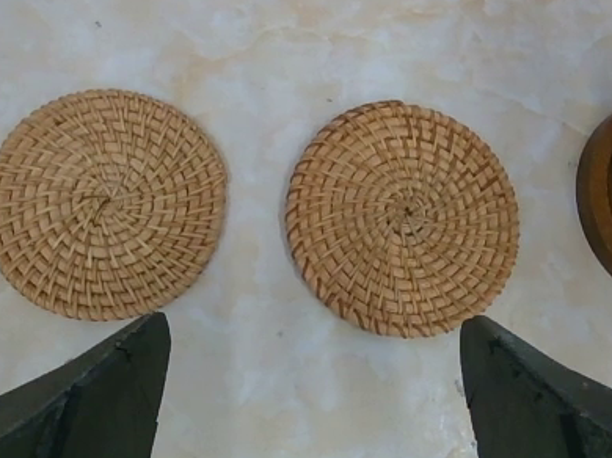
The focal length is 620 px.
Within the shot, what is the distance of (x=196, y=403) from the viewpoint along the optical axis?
0.246 metres

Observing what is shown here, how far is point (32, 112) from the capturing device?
0.264 m

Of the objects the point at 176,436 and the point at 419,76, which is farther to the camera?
the point at 419,76

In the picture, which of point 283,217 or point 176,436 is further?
point 283,217

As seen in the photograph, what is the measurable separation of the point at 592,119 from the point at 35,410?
11.57 inches

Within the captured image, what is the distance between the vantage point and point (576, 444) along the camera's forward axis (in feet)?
0.268

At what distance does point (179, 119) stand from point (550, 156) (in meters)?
0.175

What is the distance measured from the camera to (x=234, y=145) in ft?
0.898

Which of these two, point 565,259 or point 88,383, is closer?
point 88,383

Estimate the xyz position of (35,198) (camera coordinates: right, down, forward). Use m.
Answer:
(-0.111, -0.012, 0.251)

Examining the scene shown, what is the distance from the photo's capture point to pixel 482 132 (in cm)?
29.3

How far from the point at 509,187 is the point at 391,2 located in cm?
10.7

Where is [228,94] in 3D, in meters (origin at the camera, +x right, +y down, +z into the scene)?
(-0.035, -0.060, 0.279)

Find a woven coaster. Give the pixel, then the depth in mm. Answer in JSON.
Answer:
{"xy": [102, 204], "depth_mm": 254}

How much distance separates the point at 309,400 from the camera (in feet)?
0.830

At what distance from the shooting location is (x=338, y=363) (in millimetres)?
258

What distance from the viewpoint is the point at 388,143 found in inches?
10.98

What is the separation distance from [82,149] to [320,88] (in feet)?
0.358
